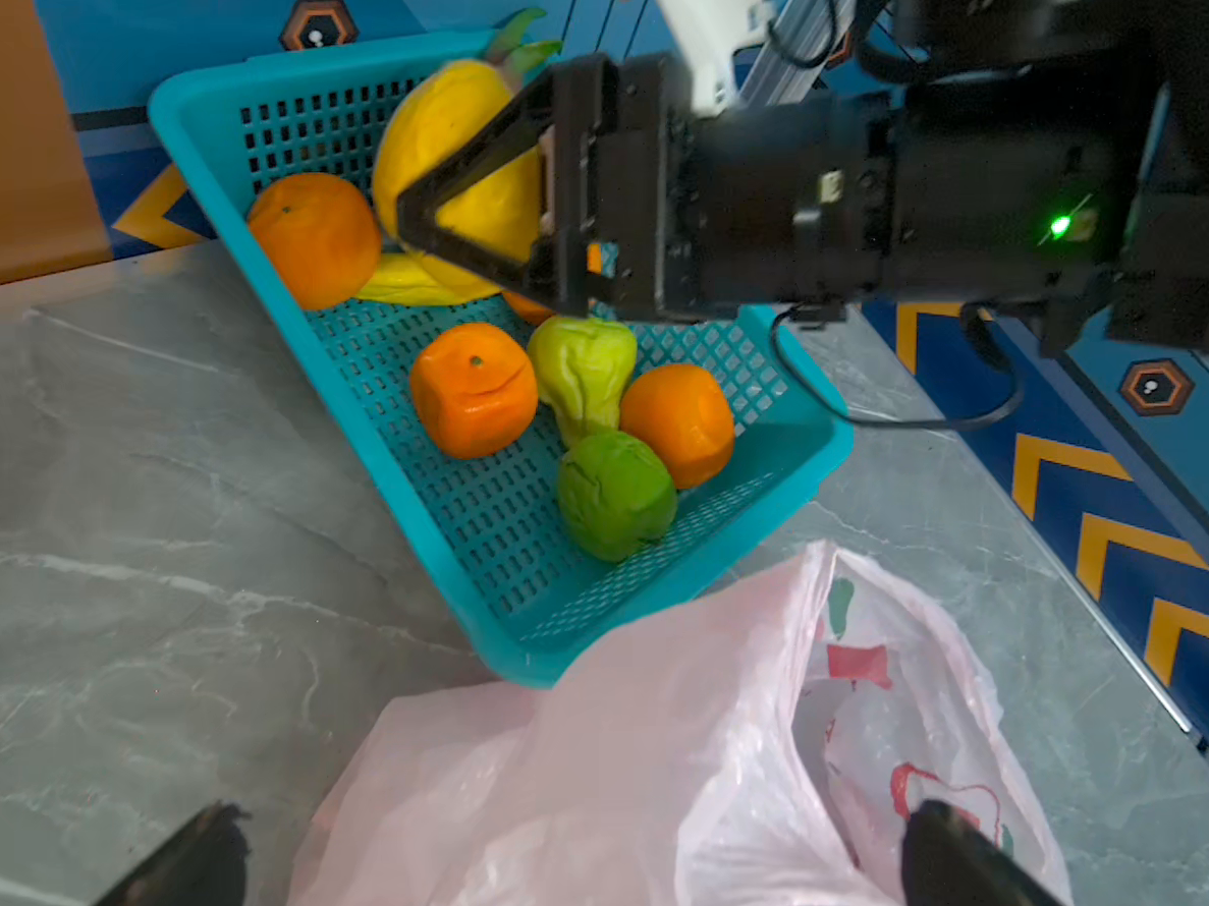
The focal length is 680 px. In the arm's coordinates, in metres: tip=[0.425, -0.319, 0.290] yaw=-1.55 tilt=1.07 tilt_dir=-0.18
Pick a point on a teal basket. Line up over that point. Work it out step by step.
Teal basket: pixel (265, 118)
Going straight down, the gripper lands at: (366, 905)
Offset right in the image ≈ -0.121 m
Offset up in the image ≈ 0.359 m
Image right, in the arm's axes = (cos(yaw), sin(yaw)) = (cos(-1.55), sin(-1.55)) = (0.021, -1.000)
Image up, in the arm's axes = (-sin(yaw), cos(yaw)) = (1.000, 0.021)
Move = offset right · image right + offset up · image up = -0.121 · (0.021, -1.000) + 0.359 · (1.000, 0.021) = (0.356, 0.129) m
Goal = tip + move = (0.425, -0.319) + (0.356, 0.129) = (0.781, -0.190) m
Distance to move = √(0.356² + 0.129²) = 0.379 m
Already lined up (within 0.02 m)? 0.379 ≥ 0.02, so no
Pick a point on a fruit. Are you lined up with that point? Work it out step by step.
Fruit: pixel (678, 419)
Going straight down, the gripper lands at: (366, 905)
Offset right in the image ≈ 0.139 m
Offset up in the image ≈ 0.230 m
Image right, in the arm's axes = (cos(yaw), sin(yaw)) = (cos(-1.55), sin(-1.55)) = (0.021, -1.000)
Image up, in the arm's axes = (-sin(yaw), cos(yaw)) = (1.000, 0.021)
Move = offset right · image right + offset up · image up = 0.139 · (0.021, -1.000) + 0.230 · (1.000, 0.021) = (0.233, -0.134) m
Goal = tip + move = (0.425, -0.319) + (0.233, -0.134) = (0.658, -0.453) m
Distance to move = √(0.233² + (-0.134)²) = 0.269 m
Lined up (within 0.02 m)? 0.269 ≥ 0.02, so no
